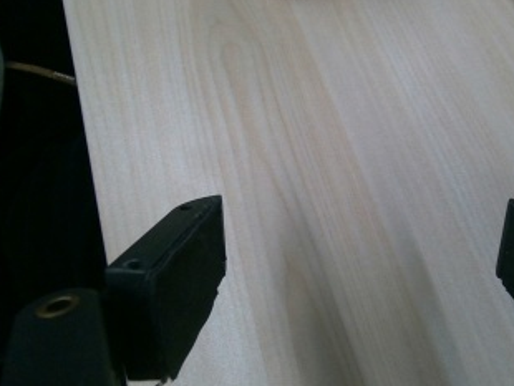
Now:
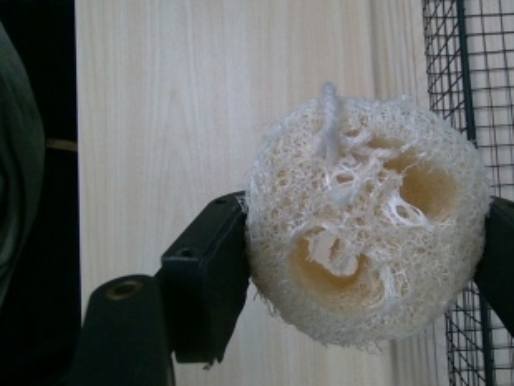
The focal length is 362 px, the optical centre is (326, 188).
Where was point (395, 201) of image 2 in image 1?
out of view
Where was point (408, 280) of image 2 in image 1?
out of view
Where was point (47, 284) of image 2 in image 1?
[25, 212]
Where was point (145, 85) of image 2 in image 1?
out of view
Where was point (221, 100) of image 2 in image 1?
out of view
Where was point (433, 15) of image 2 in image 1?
out of view
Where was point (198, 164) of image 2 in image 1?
out of view
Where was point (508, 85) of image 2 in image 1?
out of view
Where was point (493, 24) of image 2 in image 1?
out of view
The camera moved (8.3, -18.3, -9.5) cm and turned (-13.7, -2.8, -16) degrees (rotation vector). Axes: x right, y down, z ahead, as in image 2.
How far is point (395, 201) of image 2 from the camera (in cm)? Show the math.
Match in image 1: out of view, so can't triangulate
Depth ≈ 7.2 cm
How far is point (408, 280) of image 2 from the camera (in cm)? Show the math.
Match in image 1: out of view, so can't triangulate
Depth ≈ 7.3 cm
